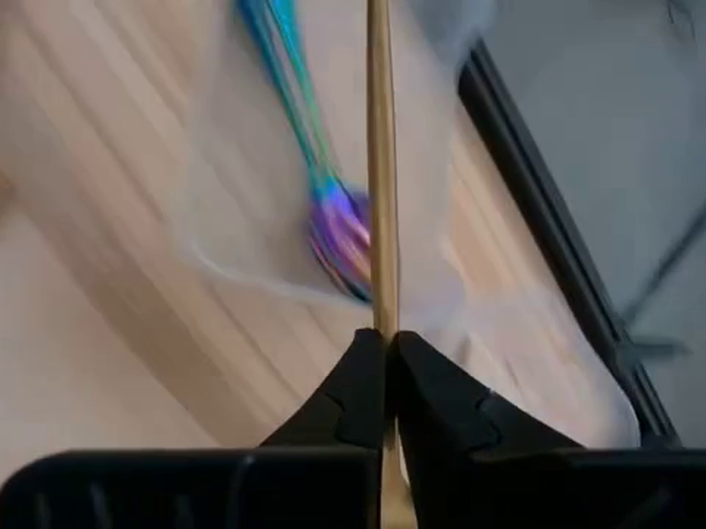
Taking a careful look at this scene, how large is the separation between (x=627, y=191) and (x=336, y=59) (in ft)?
6.284

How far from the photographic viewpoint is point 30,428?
0.708ft

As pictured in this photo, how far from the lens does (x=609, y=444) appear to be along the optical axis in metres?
0.406

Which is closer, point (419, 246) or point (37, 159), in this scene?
point (37, 159)

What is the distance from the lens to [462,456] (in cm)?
6.4

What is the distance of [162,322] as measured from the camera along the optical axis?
247mm

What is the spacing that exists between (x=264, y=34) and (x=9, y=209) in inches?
6.53

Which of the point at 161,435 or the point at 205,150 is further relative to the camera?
the point at 205,150

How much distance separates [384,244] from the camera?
4.62 inches

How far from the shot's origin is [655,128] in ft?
6.566

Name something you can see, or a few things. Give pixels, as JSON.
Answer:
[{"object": "gold spoon", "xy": [380, 175]}]

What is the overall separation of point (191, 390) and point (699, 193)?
8.279 ft

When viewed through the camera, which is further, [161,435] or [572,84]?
[572,84]

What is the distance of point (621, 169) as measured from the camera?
1.871 metres

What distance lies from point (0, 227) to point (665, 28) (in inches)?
104.33

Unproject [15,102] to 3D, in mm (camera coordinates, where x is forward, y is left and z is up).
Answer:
(224, 160, 77)

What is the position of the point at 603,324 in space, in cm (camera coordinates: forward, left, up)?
(39.6, -20.8, -4.9)

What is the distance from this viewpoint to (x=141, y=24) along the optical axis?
0.254 m
